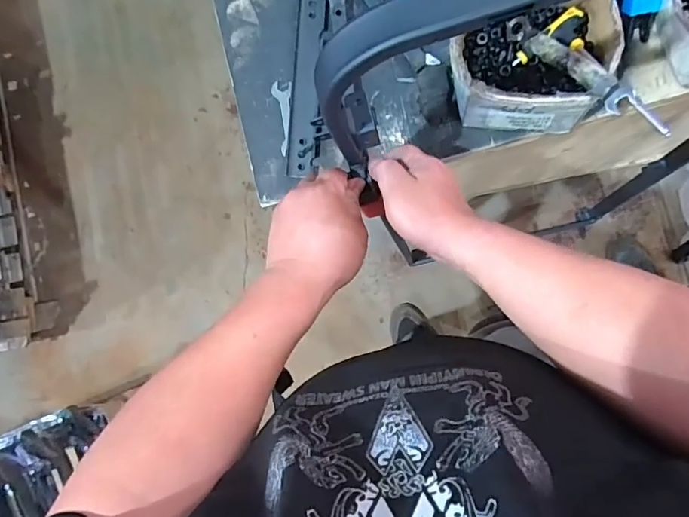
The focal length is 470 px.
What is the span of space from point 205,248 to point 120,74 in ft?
2.18

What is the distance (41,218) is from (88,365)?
0.51m

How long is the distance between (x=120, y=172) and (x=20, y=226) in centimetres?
35.5

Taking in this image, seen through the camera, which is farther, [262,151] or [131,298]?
[131,298]

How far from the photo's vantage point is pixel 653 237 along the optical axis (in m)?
1.29

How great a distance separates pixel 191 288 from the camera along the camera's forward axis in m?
1.50

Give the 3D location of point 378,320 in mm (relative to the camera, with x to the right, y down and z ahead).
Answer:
(99, 180, 1367)

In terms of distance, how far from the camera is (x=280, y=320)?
1.229ft

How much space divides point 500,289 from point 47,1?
1943mm

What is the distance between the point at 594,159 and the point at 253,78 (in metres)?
0.91

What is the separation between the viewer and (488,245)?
37.9 centimetres

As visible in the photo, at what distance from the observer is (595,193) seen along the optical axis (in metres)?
1.31

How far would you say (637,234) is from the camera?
129.5 cm

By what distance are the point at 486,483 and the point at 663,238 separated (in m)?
1.32

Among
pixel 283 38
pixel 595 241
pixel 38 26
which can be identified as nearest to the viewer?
pixel 283 38

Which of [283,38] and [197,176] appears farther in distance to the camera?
[197,176]

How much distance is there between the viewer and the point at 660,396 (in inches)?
11.37

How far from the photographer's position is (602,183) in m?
1.31

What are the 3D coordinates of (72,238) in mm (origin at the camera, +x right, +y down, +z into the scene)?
(-876, -64, 1522)

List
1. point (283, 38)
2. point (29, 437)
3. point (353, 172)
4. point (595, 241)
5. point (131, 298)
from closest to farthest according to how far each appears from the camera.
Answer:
point (353, 172) < point (283, 38) < point (29, 437) < point (595, 241) < point (131, 298)

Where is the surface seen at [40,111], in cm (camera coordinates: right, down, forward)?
(-107.4, -51.8, 166.6)

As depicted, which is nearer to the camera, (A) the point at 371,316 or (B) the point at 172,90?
(A) the point at 371,316

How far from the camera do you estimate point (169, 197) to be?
59.65 inches
